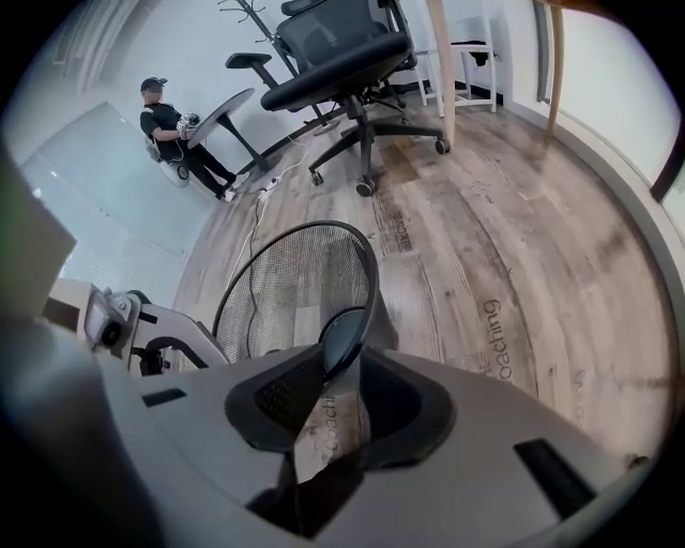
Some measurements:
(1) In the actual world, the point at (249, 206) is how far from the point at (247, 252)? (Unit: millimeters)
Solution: Looks like 561 millimeters.
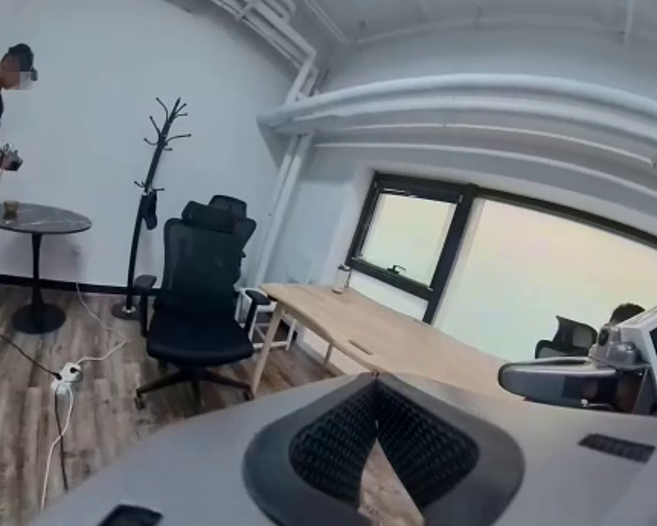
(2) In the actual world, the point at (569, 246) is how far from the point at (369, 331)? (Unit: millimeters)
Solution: Looks like 1426 millimeters.
